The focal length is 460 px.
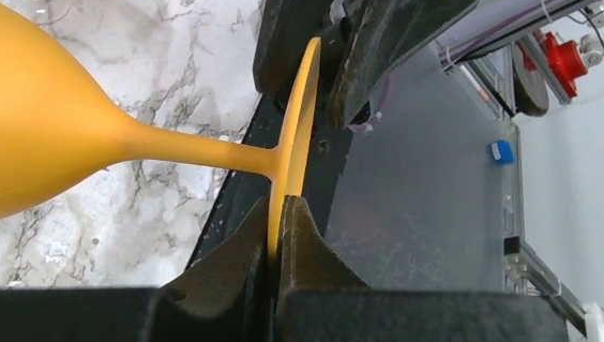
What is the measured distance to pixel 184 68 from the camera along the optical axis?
16.31 inches

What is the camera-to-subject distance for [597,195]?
2211 millimetres

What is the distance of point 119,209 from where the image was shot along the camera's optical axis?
33.7cm

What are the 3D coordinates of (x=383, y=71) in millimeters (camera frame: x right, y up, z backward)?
(26, 31, -144)

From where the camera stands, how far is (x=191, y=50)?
425 mm

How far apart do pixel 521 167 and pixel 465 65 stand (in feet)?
0.833

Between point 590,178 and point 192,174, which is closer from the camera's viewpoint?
point 192,174

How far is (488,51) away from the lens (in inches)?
30.95

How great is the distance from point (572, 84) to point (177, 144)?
149.4 centimetres

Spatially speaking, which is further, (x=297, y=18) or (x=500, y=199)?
(x=500, y=199)

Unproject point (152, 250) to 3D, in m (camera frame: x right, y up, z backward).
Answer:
(-0.111, -0.059, -0.347)

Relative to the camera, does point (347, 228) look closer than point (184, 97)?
No

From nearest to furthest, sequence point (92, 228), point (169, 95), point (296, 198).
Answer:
point (296, 198)
point (92, 228)
point (169, 95)

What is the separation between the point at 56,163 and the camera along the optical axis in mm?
129

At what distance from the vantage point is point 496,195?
825mm

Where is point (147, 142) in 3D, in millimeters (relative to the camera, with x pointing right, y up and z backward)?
(-45, 9, -136)

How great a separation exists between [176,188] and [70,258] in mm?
97

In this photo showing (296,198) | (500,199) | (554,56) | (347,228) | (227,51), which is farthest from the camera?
(554,56)

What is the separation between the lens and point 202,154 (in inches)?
5.33

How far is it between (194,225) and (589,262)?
2.232 meters

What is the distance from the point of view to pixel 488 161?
0.844 m

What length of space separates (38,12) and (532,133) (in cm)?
275.9

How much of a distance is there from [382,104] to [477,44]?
27.6 centimetres
